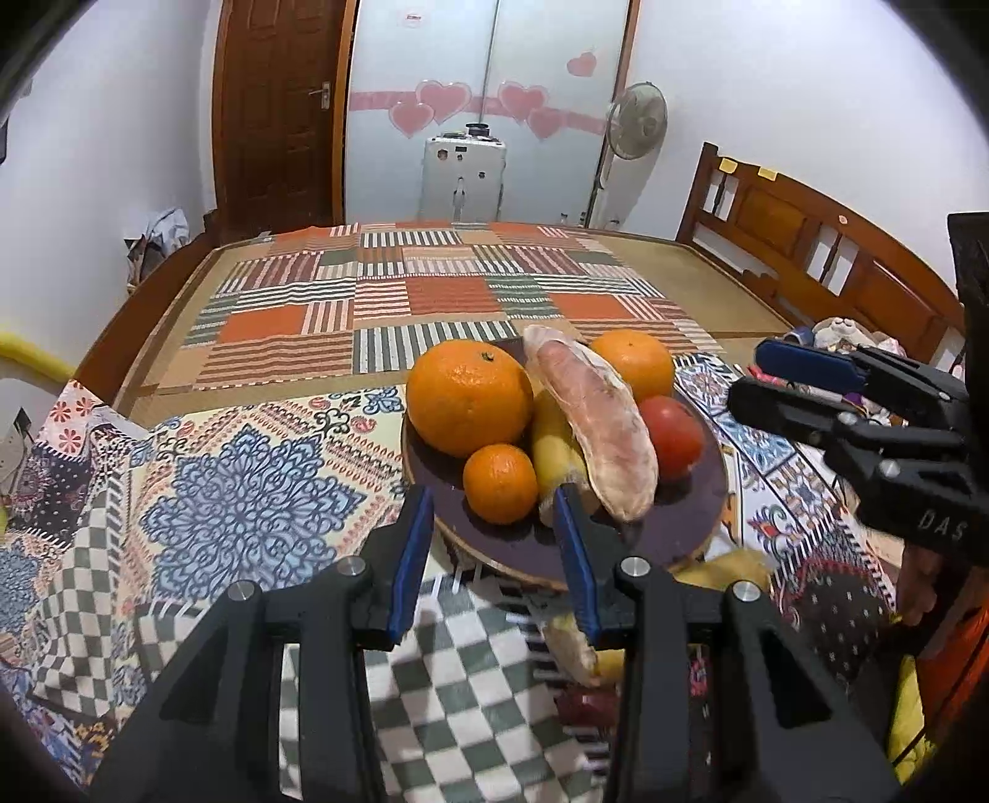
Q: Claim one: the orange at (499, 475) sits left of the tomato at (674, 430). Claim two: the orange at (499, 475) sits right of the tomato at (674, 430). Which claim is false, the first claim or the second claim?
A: The second claim.
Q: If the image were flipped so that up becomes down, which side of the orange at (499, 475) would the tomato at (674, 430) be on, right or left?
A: Right.
